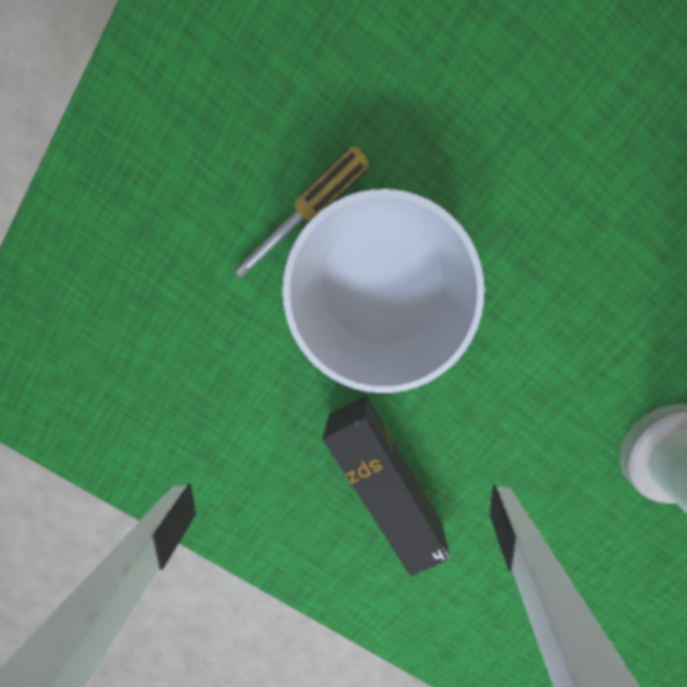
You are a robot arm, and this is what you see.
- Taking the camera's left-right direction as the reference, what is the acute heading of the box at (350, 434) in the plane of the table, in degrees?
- 60 degrees
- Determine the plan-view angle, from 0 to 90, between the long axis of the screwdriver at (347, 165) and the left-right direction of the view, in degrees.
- 42 degrees
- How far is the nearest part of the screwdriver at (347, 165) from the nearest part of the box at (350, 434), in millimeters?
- 134 millimeters
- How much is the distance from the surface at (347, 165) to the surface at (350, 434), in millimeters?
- 197 millimeters
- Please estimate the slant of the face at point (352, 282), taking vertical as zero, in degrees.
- 90 degrees
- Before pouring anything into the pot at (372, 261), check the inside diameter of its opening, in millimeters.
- 123 millimeters
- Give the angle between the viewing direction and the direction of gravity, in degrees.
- 14 degrees
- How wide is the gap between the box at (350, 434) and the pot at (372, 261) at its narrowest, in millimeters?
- 30 millimeters
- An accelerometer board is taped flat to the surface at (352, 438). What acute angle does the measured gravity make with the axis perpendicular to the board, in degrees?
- 1 degree
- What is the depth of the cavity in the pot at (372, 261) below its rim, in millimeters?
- 71 millimeters
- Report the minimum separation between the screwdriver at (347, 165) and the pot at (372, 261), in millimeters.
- 14 millimeters
